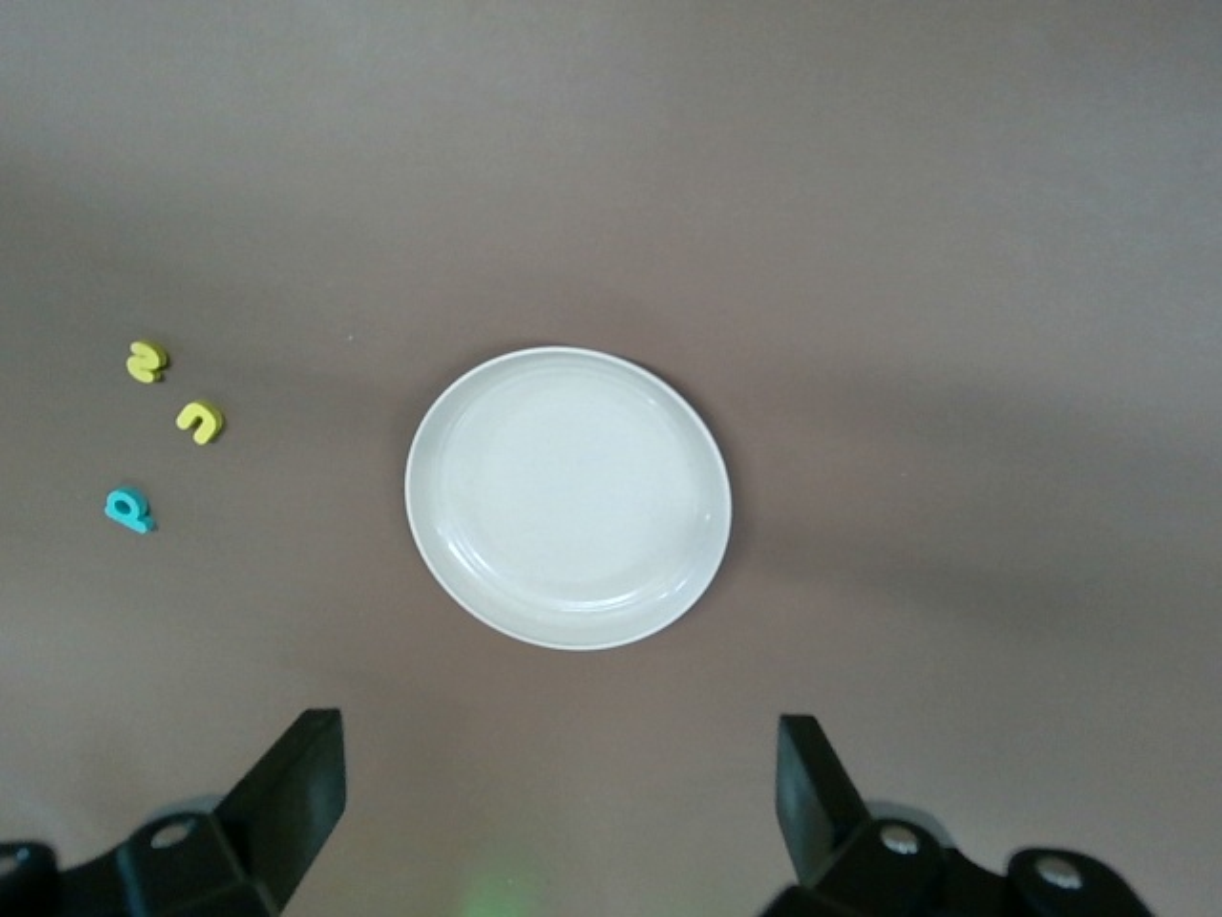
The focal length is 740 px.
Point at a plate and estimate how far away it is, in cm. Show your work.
Location: (566, 486)
Edge pixels: (407, 498), (730, 498)
Apparent size = 730 - 407 = 323 px
True size ~ 19.9 cm
Depth = focal length * true size / apparent size = 740 * 19.9 / 323 = 45.6 cm
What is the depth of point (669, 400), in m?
0.422
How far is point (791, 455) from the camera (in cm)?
44.3
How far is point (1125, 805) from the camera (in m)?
0.497
